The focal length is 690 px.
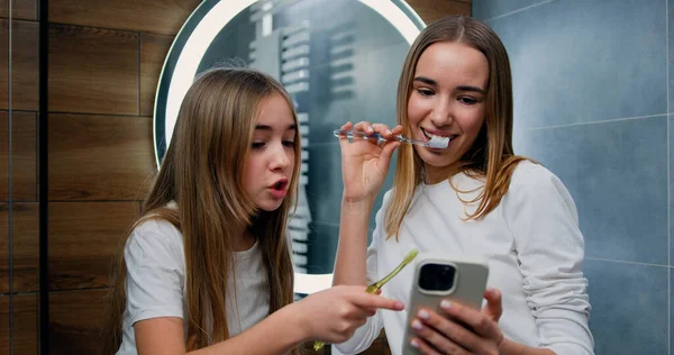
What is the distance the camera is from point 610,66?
1345 mm

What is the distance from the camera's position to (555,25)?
58.2 inches

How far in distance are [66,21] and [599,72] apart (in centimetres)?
102

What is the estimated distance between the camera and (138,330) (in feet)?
2.54

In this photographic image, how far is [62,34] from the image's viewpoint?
1.25 meters

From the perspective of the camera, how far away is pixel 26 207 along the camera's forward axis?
86 centimetres

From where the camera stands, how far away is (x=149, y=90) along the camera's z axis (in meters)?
1.31

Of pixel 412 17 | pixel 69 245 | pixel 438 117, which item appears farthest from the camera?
pixel 412 17

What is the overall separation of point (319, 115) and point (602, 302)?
703 mm

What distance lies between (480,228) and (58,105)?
31.4 inches

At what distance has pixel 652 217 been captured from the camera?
4.16ft

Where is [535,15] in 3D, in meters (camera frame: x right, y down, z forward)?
(0.45, -0.36, 1.54)

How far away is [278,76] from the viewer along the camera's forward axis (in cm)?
146

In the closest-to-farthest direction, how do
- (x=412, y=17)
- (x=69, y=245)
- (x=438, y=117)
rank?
(x=438, y=117)
(x=69, y=245)
(x=412, y=17)

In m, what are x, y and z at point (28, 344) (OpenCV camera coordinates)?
(-0.38, 0.21, 0.86)

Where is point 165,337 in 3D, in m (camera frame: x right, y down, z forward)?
(-0.19, 0.18, 0.76)

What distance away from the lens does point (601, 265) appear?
4.51 feet

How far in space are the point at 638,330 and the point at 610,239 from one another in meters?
0.18

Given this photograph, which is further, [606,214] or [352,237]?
[606,214]

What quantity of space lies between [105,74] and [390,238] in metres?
0.65

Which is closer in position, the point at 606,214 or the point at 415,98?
the point at 415,98

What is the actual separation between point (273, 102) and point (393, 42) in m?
0.79
